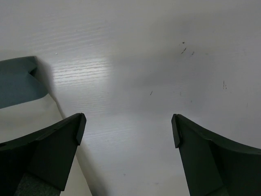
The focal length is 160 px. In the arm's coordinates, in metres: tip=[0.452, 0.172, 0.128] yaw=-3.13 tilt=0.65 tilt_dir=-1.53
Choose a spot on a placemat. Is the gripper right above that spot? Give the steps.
Placemat: pixel (16, 79)
Going straight down, the gripper lands at: (132, 94)
Offset right in the picture ≈ -0.156 m
Offset up in the picture ≈ 0.026 m
Picture right, in the arm's axes = (cos(yaw), sin(yaw)) = (cos(-3.13), sin(-3.13)) = (-1.000, -0.012)
Picture up, in the arm's axes = (-sin(yaw), cos(yaw)) = (0.012, -1.000)
Move = offset right × picture right + offset up × picture up = -0.156 × (-1.000, -0.012) + 0.026 × (0.012, -1.000) = (0.156, -0.024) m
Goal = tip + move = (0.452, 0.172) + (0.156, -0.024) = (0.608, 0.148) m
Length of the move = √(0.156² + (-0.024)²) = 0.158 m
Lined up (within 0.02 m)? 0.158 ≥ 0.02, so no
